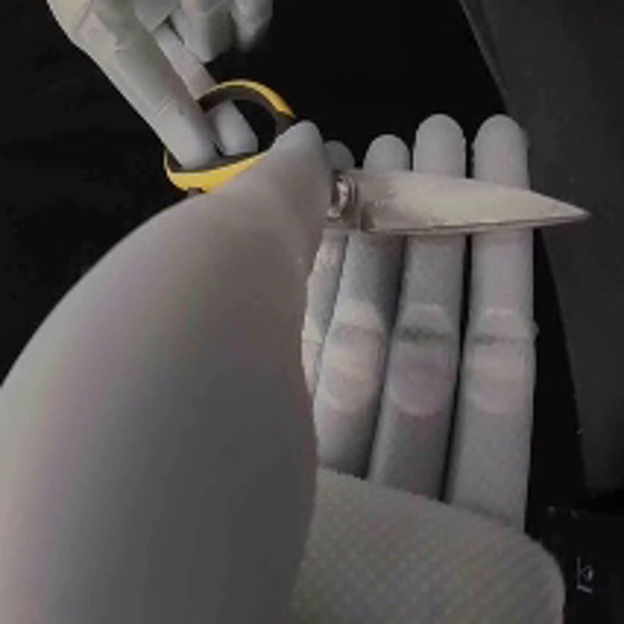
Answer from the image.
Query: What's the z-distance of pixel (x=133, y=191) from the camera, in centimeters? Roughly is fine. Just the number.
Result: 56
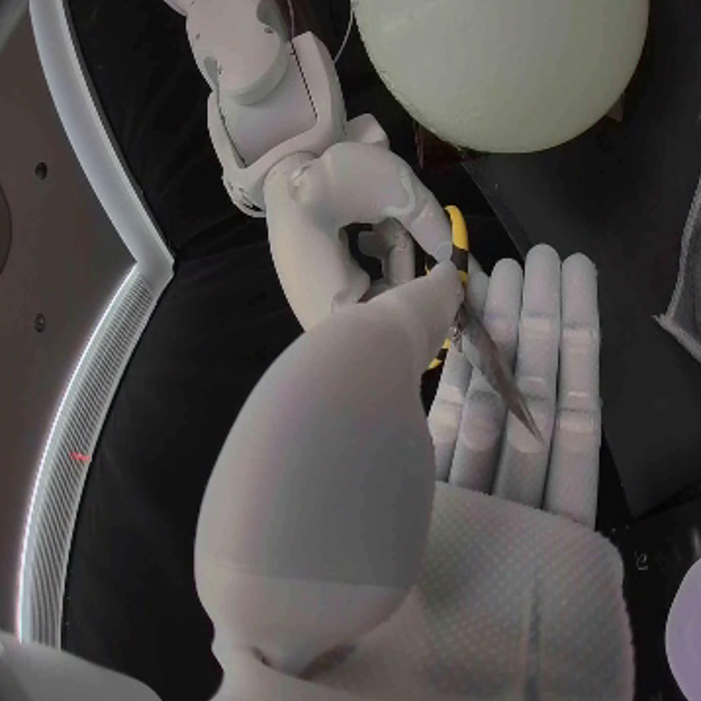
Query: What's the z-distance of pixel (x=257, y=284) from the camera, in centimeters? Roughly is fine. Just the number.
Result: 94
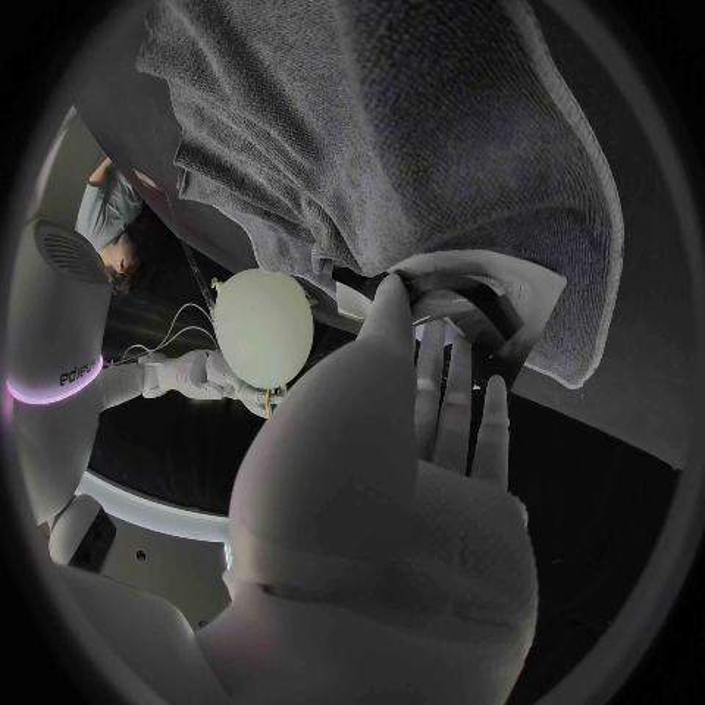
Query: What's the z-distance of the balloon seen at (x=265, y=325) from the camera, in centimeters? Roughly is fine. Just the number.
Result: 27
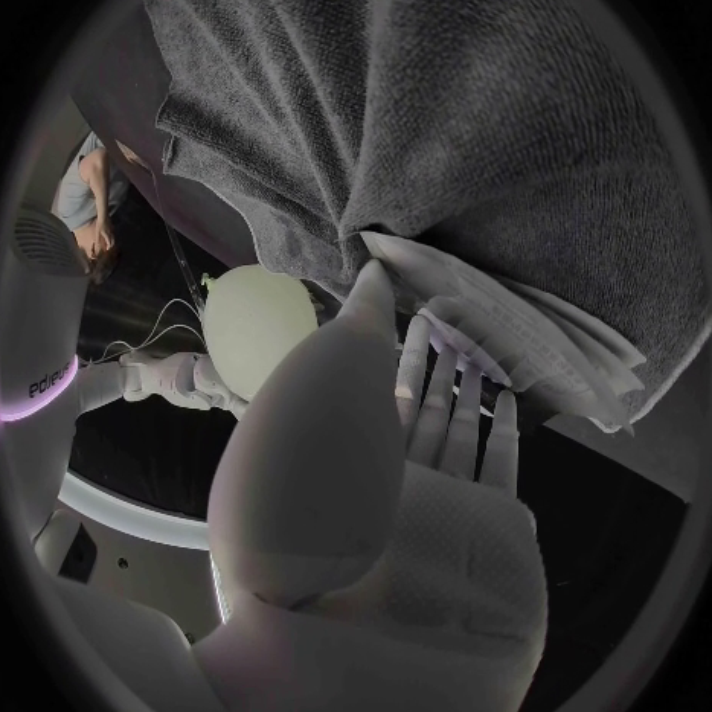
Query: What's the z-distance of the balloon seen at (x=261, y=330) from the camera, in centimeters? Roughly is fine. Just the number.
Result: 24
